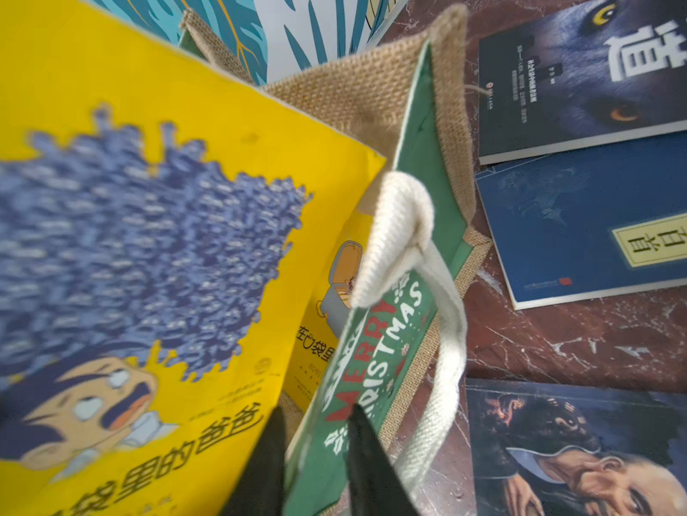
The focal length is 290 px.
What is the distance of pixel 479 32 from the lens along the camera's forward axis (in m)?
0.352

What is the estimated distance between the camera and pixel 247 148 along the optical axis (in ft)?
0.233

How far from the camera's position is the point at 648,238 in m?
0.239

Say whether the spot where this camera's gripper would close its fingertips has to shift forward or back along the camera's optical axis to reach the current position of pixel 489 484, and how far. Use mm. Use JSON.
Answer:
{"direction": "forward", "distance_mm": 146}

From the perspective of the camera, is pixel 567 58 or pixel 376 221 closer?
pixel 376 221

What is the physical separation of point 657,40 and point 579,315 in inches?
8.70

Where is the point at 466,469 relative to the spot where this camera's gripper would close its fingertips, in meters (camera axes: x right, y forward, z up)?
(0.112, 0.167, -0.119)

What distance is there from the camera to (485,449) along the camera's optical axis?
0.248 m

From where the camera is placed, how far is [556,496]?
22.7cm

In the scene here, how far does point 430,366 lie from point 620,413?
12.8 cm

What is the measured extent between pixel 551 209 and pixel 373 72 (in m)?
0.235

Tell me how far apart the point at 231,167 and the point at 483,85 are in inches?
13.31

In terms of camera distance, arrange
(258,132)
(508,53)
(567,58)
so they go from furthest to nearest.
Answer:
(508,53), (567,58), (258,132)

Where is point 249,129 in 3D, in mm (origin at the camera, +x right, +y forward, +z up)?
(-24, 69, 30)

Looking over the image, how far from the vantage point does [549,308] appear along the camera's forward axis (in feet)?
0.867

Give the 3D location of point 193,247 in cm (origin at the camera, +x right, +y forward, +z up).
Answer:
(-3.9, 7.2, 0.3)

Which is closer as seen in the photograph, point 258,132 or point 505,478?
point 258,132

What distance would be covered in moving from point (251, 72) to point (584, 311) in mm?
440

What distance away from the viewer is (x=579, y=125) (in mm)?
267

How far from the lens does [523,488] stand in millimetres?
234

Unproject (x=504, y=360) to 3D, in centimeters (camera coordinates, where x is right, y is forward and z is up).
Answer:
(13.8, 26.9, -8.2)

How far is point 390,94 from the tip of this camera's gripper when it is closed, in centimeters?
11.1

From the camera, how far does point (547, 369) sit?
0.257 metres

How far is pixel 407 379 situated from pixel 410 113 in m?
0.244

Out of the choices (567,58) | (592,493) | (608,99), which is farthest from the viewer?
(567,58)

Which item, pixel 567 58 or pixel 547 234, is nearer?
pixel 547 234

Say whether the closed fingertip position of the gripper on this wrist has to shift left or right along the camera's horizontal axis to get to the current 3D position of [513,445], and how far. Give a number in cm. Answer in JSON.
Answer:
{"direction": "right", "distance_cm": 14.0}
